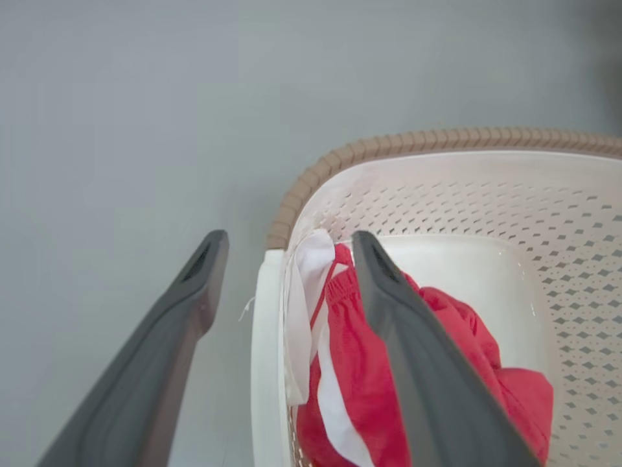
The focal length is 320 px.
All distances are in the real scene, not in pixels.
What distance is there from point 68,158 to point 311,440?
0.29 metres

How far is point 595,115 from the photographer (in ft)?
1.30

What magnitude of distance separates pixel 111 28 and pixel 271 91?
0.583ft

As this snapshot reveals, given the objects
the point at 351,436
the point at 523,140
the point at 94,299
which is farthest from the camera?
the point at 94,299

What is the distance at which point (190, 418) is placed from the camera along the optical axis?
237 mm

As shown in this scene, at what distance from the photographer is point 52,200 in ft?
0.81

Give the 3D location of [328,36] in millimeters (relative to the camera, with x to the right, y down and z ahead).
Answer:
(20, -217, 342)

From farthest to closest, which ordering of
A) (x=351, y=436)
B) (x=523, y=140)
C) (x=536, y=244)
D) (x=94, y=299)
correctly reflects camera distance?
(x=536, y=244)
(x=94, y=299)
(x=523, y=140)
(x=351, y=436)

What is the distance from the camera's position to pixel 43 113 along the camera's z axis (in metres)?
0.26

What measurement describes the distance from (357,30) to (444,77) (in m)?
0.11

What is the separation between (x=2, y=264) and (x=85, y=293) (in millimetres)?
74

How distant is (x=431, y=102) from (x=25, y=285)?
422mm

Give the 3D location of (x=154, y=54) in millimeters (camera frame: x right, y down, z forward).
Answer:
(-157, -181, 296)

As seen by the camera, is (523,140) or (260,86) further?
(260,86)

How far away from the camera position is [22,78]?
263 mm

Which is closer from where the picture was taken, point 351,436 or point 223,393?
point 351,436

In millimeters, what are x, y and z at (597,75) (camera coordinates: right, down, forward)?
(365, -201, 414)

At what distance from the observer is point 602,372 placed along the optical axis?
248 millimetres

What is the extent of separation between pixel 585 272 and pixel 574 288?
0.02 meters

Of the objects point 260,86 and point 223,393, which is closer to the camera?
point 223,393

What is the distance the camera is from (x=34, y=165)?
0.822 feet

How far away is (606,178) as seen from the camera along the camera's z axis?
0.719 feet

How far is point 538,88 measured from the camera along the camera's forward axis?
1.267 feet
